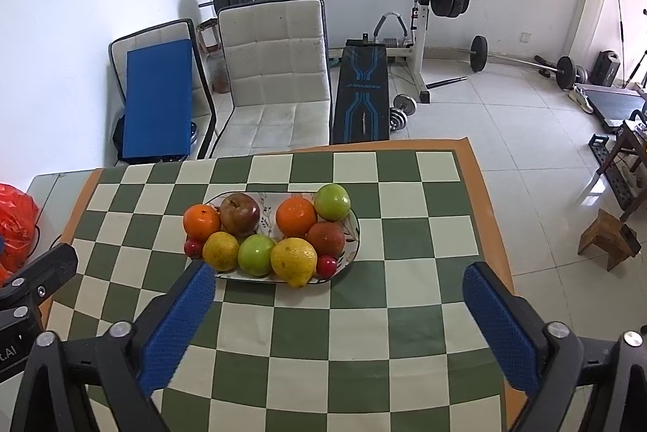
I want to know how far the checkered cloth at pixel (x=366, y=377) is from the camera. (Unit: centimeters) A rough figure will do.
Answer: 33
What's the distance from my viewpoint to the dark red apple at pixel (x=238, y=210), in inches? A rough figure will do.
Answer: 17
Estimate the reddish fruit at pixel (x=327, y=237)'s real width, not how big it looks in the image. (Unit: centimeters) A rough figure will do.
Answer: 5
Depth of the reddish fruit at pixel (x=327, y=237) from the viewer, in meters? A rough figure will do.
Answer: 0.41
